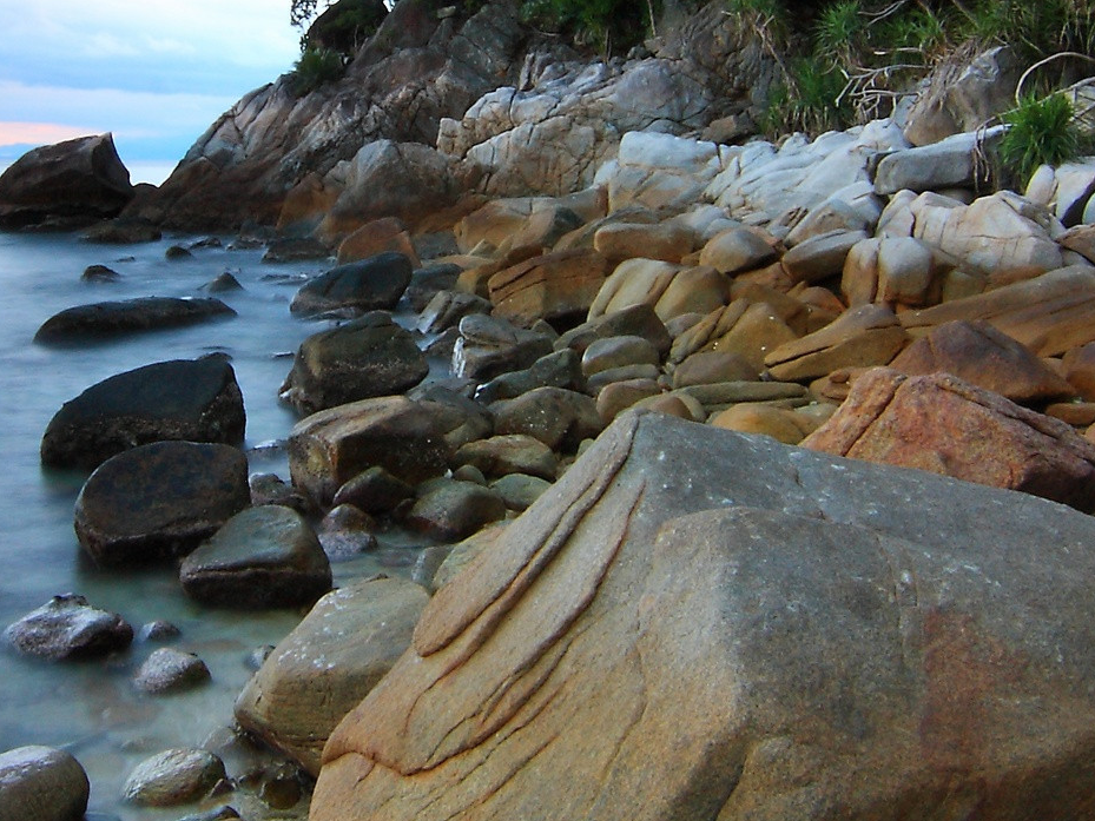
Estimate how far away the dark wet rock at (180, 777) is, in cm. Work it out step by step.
Edges: (123, 790), (223, 765)
Actual span ~ 39.6 cm
Apparent span = sqrt((223 - 123)**2 + (790 - 765)**2) = 103 px
Focal length ~ 1280 px
Depth = focal length * actual span / apparent span = 1280 * 39.6 / 103 = 492.1 cm
